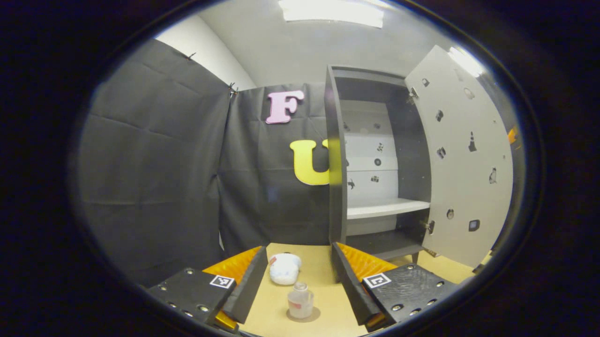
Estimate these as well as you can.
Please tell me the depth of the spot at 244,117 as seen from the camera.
101.0 cm
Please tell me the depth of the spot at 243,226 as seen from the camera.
83.0 cm
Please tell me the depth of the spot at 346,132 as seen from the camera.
74.0 cm
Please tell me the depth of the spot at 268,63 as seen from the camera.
171.9 cm
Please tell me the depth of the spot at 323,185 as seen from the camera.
86.5 cm
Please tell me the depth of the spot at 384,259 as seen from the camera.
38.8 cm
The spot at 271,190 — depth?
87.9 cm
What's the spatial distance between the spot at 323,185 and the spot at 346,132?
36.8 cm
